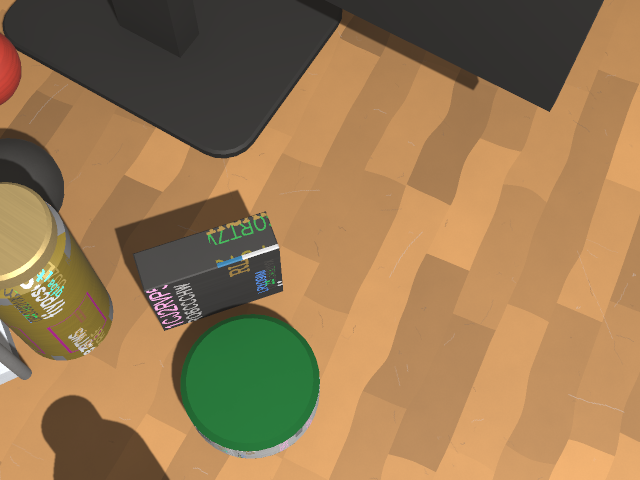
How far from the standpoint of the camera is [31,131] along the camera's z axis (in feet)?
2.094

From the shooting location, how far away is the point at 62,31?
66.0 centimetres

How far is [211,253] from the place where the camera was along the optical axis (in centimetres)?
51.9

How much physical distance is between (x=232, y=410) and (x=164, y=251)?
0.338 feet

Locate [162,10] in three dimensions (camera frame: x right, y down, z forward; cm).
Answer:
(-10.8, -15.8, 60.6)

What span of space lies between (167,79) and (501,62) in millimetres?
261

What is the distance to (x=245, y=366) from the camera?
53.6 centimetres

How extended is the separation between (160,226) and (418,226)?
0.179 m

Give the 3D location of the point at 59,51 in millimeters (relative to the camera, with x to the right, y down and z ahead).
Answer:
(-193, -140, 653)

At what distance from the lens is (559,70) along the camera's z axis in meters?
0.475

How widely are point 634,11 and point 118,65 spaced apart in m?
0.397

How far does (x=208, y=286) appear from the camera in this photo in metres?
0.537

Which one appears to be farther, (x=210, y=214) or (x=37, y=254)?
(x=210, y=214)

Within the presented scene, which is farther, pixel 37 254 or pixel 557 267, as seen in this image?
pixel 557 267

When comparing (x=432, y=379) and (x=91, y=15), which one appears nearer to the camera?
(x=432, y=379)

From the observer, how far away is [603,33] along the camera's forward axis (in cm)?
67.6

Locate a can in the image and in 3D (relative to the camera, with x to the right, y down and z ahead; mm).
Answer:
[250, 385], at (-42, 88, 532)

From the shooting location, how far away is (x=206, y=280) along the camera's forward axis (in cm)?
52.7
